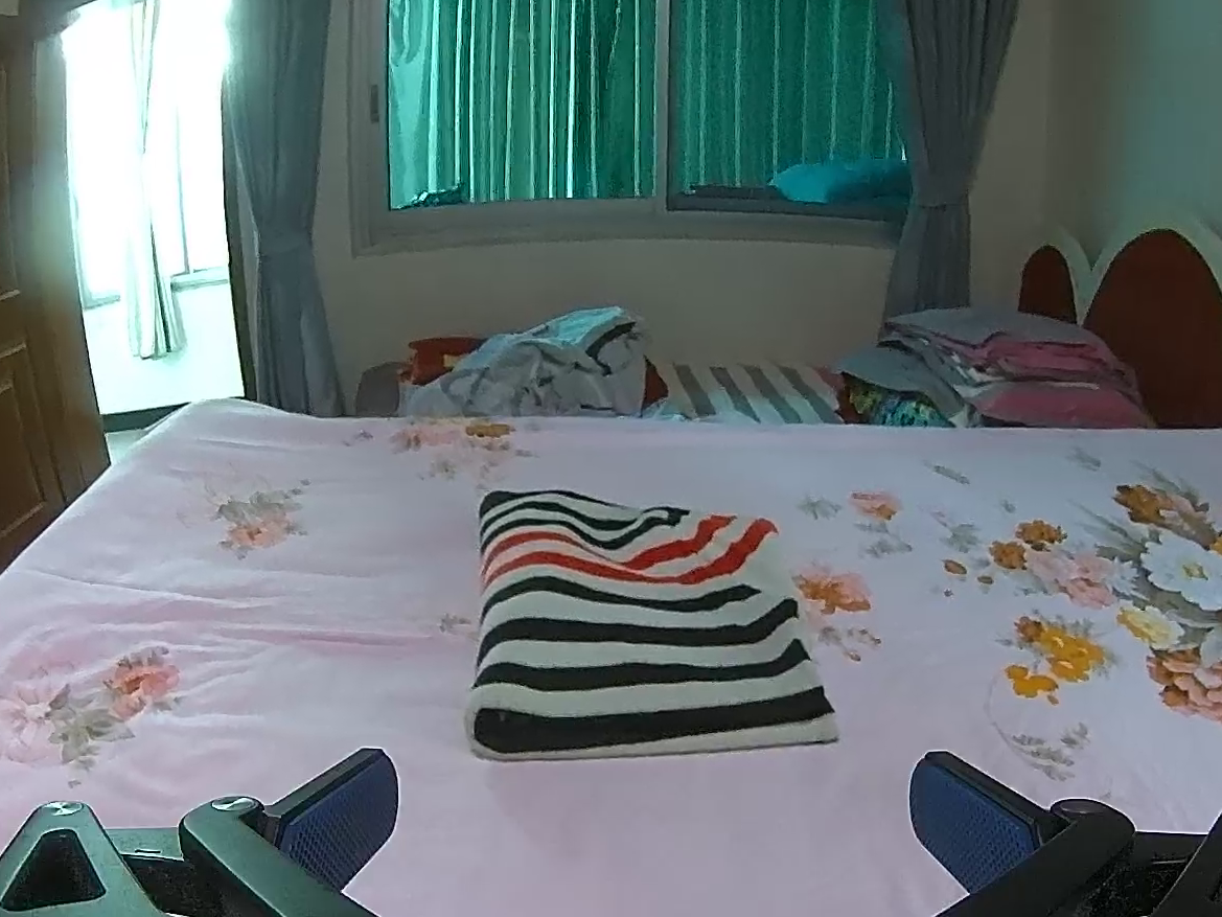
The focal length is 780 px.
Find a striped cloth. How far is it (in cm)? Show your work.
Location: (631, 632)
Edge pixels: (481, 626), (801, 616)
Apparent size = √((801 − 481)² + (626 − 616)²) = 320 px
Real size ≈ 20.0 cm
Depth = focal length × real size / apparent size = 780 × 20.0 / 320 = 48.8 cm
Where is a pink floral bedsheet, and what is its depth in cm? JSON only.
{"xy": [253, 603], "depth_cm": 55.1}
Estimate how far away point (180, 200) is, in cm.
298.9
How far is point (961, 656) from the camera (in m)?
0.533
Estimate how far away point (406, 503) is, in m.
0.713
